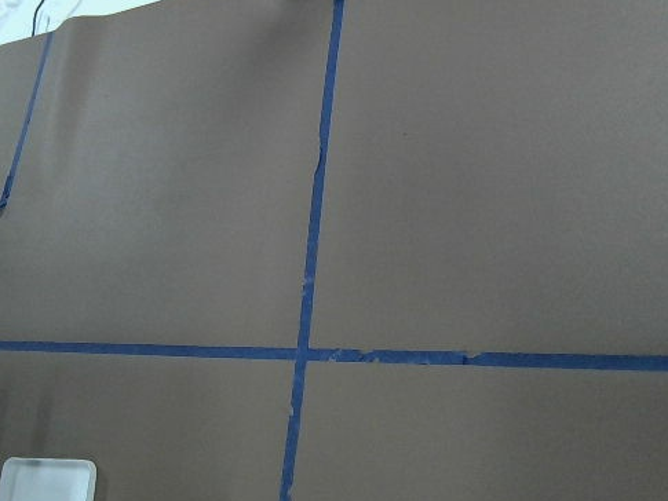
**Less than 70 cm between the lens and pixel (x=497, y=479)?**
yep

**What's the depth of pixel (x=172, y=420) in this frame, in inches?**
It's roughly 20.7 in from the lens.

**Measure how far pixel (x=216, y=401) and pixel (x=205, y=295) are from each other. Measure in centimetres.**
Around 9.6 cm, point to point.

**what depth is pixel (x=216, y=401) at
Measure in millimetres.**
Its depth is about 515 mm.

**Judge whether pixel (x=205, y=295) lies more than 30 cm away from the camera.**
yep

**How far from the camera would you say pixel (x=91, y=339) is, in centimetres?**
Depth: 59.3 cm.

